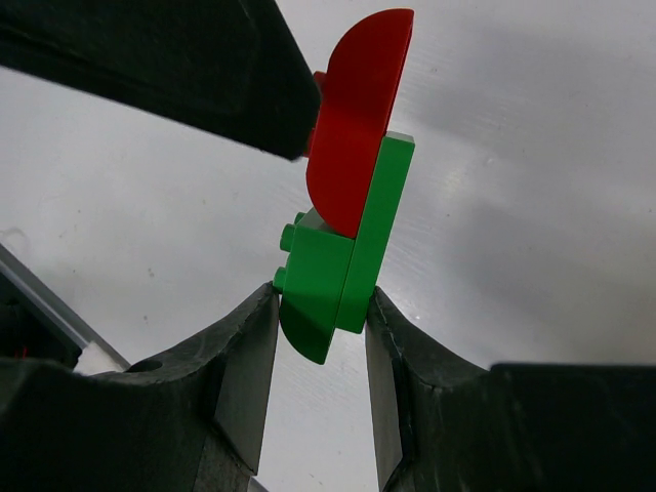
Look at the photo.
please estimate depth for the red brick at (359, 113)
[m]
Approx. 0.101 metres.
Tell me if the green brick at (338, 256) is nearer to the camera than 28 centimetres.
Yes.
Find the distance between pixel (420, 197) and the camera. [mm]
Approx. 255 millimetres.
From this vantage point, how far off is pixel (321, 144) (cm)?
Approx. 10.5 centimetres.
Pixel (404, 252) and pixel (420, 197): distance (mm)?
Approx. 37 millimetres.
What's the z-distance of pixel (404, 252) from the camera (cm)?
Approx. 25.7 centimetres.
